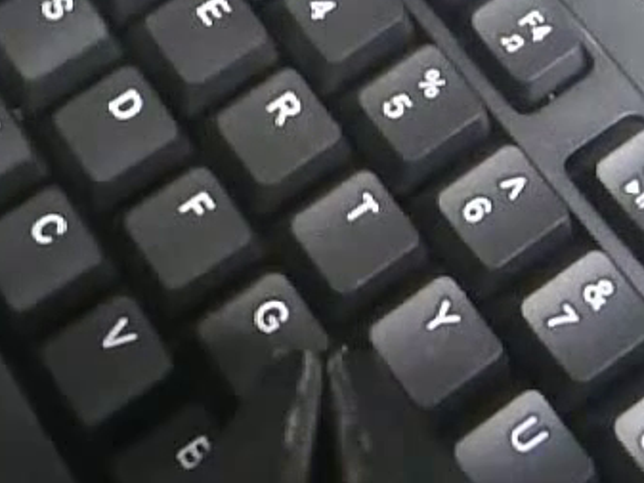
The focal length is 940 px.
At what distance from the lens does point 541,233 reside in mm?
131

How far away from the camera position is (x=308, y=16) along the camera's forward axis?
0.139 meters

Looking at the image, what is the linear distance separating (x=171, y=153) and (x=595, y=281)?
2.46 inches

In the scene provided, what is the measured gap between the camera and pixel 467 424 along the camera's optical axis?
0.128 m

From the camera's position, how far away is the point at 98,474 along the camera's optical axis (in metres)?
0.129

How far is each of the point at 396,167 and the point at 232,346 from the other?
0.035 meters

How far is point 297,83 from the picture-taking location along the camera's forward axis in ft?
0.449

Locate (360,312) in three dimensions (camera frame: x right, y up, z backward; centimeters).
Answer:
(0.5, -1.0, -13.1)

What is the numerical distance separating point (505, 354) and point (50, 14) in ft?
0.273

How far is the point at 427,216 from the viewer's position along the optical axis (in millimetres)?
134

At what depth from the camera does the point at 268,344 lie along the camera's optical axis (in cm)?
13.0

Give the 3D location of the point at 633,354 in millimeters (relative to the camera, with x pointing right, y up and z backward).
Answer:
(42, -15, -129)

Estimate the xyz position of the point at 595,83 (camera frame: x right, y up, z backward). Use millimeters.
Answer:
(40, 23, -139)

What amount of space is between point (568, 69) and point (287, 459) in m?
0.078

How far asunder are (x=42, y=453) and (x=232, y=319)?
3.1 cm

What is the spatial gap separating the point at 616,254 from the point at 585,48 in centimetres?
3.1

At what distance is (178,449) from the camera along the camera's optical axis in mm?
128

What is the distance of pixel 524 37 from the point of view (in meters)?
0.138
